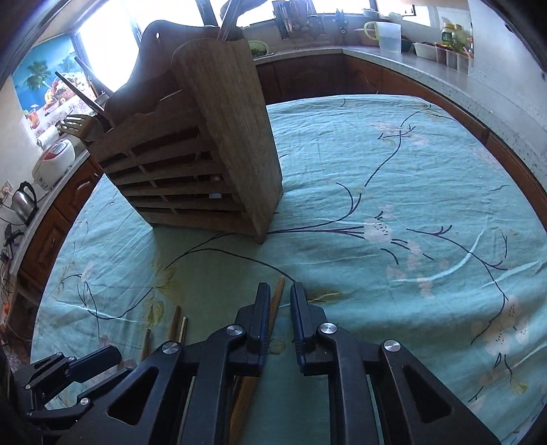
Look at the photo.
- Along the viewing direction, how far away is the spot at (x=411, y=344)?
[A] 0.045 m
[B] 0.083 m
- B
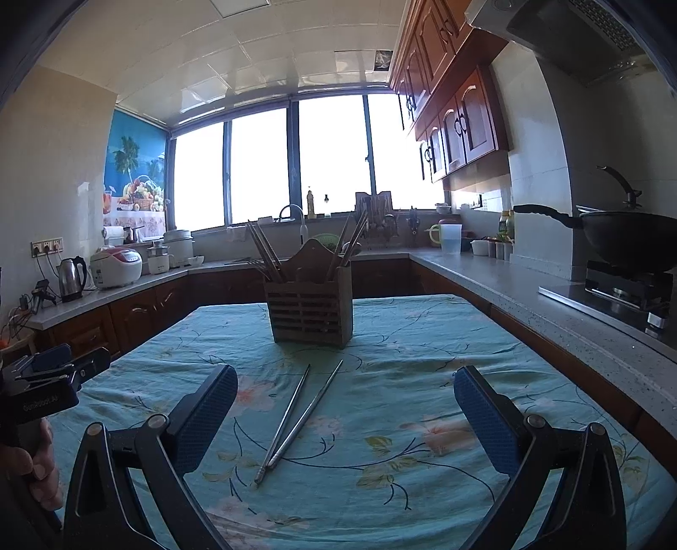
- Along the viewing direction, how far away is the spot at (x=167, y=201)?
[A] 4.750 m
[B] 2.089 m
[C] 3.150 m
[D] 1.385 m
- B
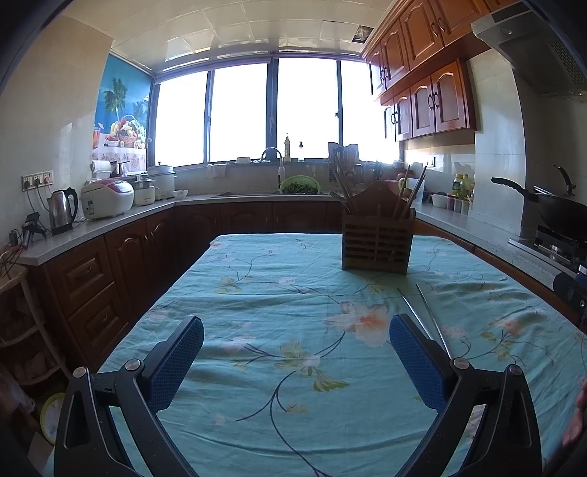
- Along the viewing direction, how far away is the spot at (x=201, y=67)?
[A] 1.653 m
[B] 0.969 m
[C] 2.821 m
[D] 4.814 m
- A
